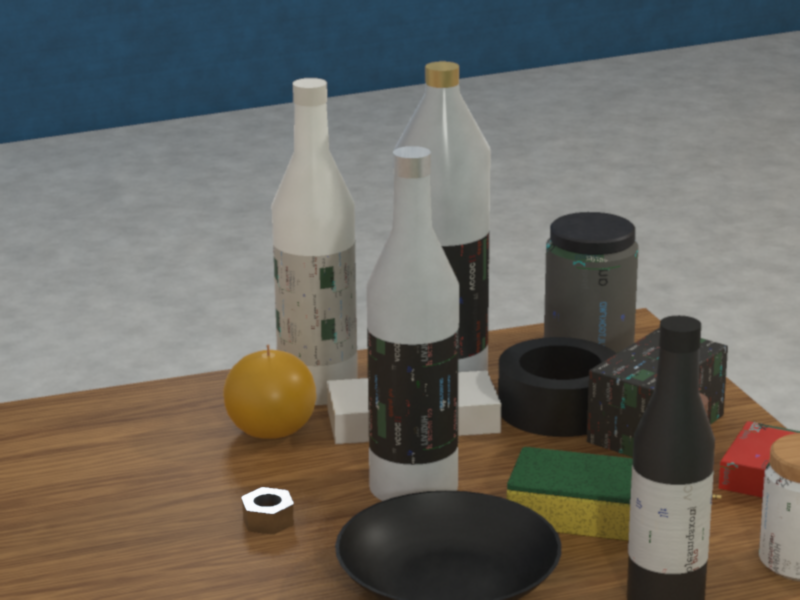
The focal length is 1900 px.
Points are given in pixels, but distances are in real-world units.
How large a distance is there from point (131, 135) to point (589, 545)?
3322 millimetres

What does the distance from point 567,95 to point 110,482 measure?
137.08 inches

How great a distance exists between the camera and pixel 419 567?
4.908 feet

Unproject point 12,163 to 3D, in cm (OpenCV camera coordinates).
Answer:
(-92.1, -32.4, 450.4)

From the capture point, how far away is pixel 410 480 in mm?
1584

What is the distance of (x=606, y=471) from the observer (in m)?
1.56

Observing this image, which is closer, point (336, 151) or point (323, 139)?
point (323, 139)

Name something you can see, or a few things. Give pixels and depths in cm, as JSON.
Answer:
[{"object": "bowl", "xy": [448, 547], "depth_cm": 152.4}]

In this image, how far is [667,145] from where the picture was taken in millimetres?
4591

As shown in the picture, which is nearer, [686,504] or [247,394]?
[686,504]

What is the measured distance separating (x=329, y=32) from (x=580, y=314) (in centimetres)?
318.8

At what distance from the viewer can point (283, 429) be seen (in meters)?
1.68

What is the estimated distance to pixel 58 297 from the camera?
3.75 m

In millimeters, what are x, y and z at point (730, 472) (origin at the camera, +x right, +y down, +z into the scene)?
(280, 146, 1607)

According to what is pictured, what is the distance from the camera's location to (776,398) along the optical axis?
3.31 metres

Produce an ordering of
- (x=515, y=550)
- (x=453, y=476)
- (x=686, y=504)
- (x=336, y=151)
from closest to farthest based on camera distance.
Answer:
(x=686, y=504) < (x=515, y=550) < (x=453, y=476) < (x=336, y=151)

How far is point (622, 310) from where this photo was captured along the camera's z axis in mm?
1832

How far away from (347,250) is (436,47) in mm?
3394
